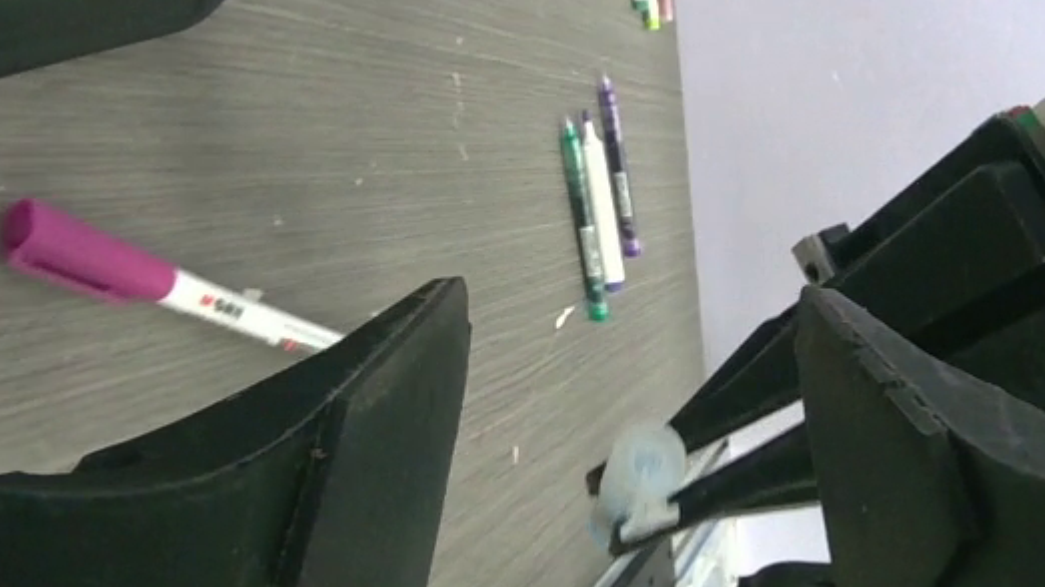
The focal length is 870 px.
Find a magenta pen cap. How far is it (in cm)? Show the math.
Position in the image: (59, 249)
Opposite edges: (2, 222), (159, 298)
Apparent size = √((159 - 2)² + (298 - 222)²) = 174 px
Real size ≈ 3.9 cm
Distance from the camera = focal length × real size / apparent size = 870 × 3.9 / 174 = 19.5 cm
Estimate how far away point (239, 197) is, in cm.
25.9
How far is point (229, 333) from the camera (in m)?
0.25
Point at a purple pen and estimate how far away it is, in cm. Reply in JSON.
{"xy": [605, 87], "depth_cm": 55.6}
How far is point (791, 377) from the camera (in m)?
0.19
